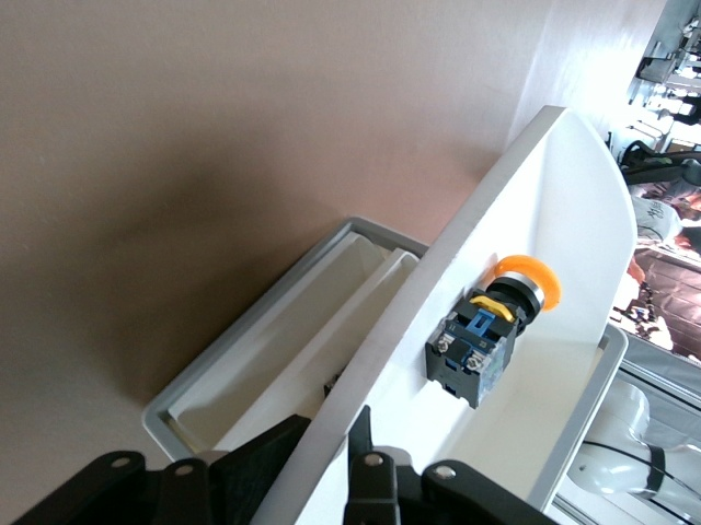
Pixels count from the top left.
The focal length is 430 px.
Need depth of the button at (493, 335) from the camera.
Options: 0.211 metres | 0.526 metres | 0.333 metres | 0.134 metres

0.211 metres

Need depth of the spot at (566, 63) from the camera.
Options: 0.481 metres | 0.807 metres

0.807 metres

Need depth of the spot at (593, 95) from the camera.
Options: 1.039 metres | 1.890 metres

1.039 metres

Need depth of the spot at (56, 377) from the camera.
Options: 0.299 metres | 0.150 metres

0.299 metres

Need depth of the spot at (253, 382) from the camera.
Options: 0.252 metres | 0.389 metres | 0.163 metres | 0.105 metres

0.389 metres

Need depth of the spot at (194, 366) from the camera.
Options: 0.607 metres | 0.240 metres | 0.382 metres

0.382 metres

